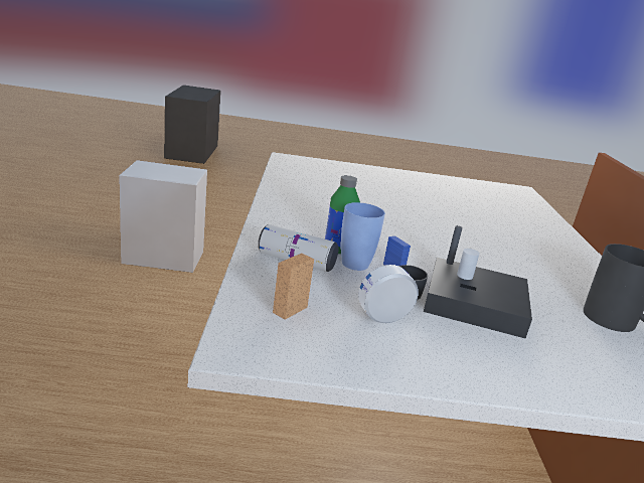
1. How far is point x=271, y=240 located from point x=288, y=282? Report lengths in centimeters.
18.8 centimeters.
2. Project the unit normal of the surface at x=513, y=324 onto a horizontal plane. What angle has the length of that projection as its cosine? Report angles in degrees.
0°.
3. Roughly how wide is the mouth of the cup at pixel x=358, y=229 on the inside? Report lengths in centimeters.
6.7 centimeters.
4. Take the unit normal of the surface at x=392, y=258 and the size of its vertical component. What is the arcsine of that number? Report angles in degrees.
0°.
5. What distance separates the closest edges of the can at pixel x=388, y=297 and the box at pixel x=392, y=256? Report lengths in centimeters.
12.2 centimeters.
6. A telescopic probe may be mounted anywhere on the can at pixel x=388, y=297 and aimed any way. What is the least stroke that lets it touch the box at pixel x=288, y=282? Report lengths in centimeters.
7.2 centimeters.
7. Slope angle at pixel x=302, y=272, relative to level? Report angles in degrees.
90°.
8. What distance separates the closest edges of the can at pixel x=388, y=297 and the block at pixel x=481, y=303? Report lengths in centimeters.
3.2 centimeters.
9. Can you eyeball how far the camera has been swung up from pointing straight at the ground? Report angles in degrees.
66°.
